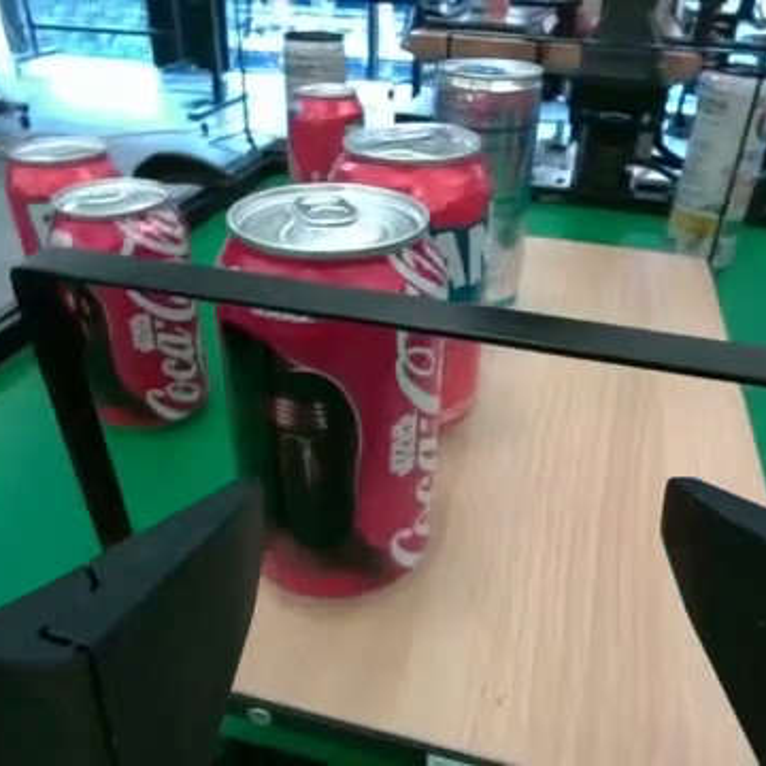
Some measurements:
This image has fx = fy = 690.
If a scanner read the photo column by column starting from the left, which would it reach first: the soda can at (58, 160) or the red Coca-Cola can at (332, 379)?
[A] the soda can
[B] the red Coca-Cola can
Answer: A
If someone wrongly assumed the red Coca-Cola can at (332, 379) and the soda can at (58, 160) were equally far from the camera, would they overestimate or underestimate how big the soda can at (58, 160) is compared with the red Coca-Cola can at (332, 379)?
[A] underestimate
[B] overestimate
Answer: A
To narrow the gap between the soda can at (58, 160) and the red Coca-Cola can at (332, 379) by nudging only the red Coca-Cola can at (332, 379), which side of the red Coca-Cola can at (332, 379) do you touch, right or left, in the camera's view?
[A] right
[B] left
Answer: A
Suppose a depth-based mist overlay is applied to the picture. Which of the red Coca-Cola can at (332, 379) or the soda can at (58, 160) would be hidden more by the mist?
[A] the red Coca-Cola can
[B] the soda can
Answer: B
